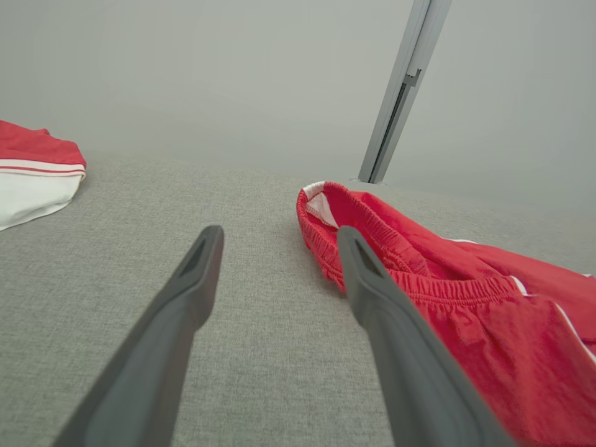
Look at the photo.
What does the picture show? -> A gripper's two dark fingers point over a grey textured surface, with a crumpled red garment with white trim on the right, some red and white fabric at the left edge, and a slanted metal post behind.
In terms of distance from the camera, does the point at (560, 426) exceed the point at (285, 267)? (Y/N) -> N
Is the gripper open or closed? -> The gripper is open, with a gap between its two fingers.
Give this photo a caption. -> A dark two-fingered gripper hovers over a grey surface with red and white fabric on it.
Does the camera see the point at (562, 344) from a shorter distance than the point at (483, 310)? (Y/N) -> Y
